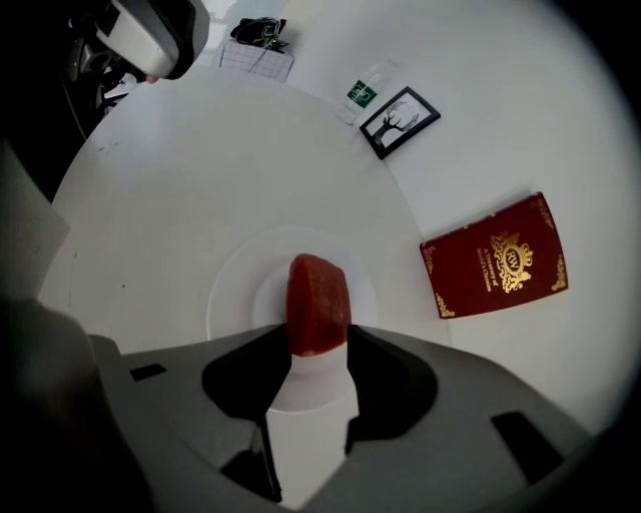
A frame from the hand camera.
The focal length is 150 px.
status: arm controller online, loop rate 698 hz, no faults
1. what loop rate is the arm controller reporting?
it's reporting a loop rate of 698 hz.
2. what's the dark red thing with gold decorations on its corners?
it looks like a book, or a box made to look like one.
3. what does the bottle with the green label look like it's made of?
it looks like clear plastic.
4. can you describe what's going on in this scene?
a gripper with black fingertips is holding or about to grab a reddish piece of what looks like raw meat or fish over a white plate on a white table. around it there's a dark red item with gold trim, a black-framed picture of an antlered deer, and a clear bottle with a green label. some black cables sit on a box toward the back.
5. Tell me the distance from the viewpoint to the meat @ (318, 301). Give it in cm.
9.5 cm
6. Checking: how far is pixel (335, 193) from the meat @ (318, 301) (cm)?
15.2 cm
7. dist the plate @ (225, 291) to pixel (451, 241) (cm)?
36.4 cm
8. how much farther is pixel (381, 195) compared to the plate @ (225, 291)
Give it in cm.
18.5 cm
